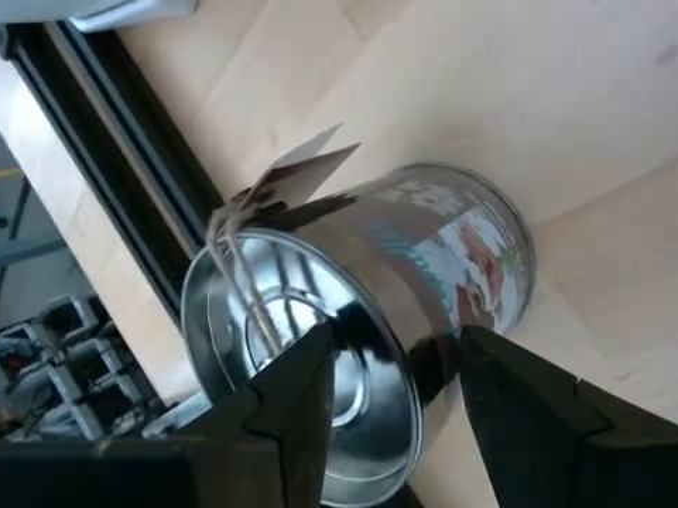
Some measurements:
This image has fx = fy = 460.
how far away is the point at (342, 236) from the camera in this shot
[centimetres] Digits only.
10.6
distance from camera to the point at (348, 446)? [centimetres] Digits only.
11.4
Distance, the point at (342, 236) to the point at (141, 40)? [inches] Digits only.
8.0
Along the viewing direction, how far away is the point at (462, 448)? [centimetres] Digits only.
20.5
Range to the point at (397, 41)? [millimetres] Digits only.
163
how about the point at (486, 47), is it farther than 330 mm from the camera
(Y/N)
N
